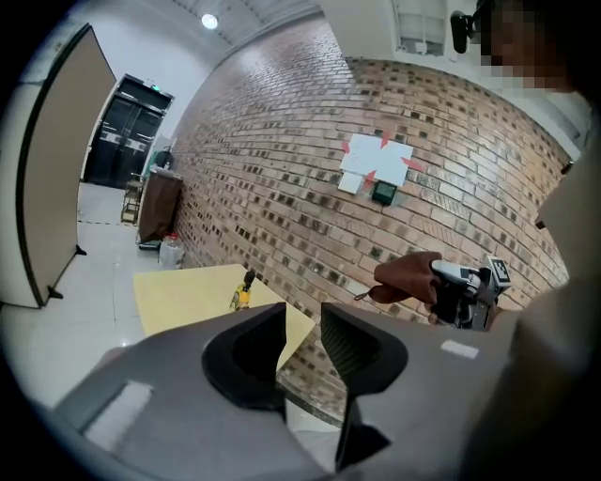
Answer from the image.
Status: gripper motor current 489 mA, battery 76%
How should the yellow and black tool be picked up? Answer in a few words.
Grip it gently around its body
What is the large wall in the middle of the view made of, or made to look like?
Brick
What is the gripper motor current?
489 mA
How far is the point at column 242, row 290 from where the picture was taken? Roughly is fine. Tell me briefly.
I'd say 43 cm.
Next, the distance between the point at column 242, row 290 and the point at column 425, row 295. Roughly is fine. Tell me briefly.
I'd say 48 cm.
Range to the point at column 206, row 225? Roughly is fine. Tell me briefly.
It's roughly 115 cm from the lens.
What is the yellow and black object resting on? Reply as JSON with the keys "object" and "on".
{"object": "yellow and black object", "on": "pale yellow surface"}
